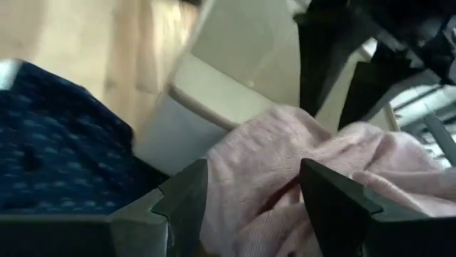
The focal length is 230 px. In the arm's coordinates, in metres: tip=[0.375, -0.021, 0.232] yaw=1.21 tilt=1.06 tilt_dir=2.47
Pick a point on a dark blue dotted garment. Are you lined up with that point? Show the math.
Dark blue dotted garment: at (72, 171)
Going straight down, the gripper lands at: (145, 245)
Offset right in the image ~ -0.091 m
Offset up in the image ~ 0.039 m
Image right, in the arm's axes = (cos(yaw), sin(yaw)) = (cos(1.21), sin(1.21)) = (0.353, 0.936)
Image up, in the arm's axes = (-sin(yaw), cos(yaw)) = (-0.936, 0.353)
Move = offset right * image right + offset up * image up = -0.091 * (0.353, 0.936) + 0.039 * (-0.936, 0.353) = (-0.069, -0.071) m
Target = tip + move = (0.375, -0.021) + (-0.069, -0.071) = (0.306, -0.092) m
Distance to move = sqrt((-0.069)**2 + (-0.071)**2) = 0.099 m
Lined up (within 0.02 m)? 0.099 >= 0.02, so no
